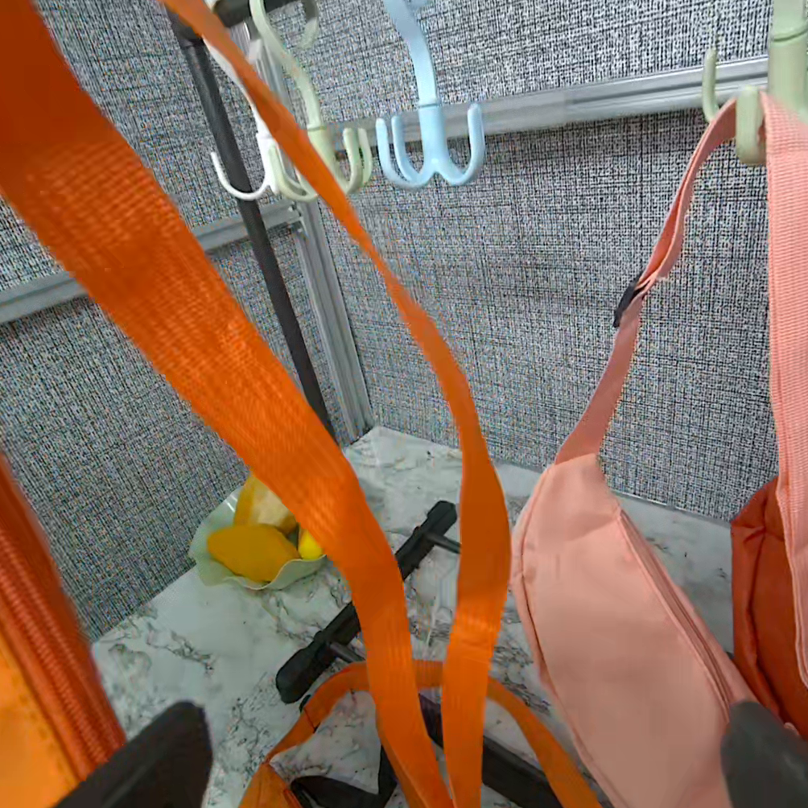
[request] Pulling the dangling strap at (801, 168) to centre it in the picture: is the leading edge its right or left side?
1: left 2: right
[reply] 1
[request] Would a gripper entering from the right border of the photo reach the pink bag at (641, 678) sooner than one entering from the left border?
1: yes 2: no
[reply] 1
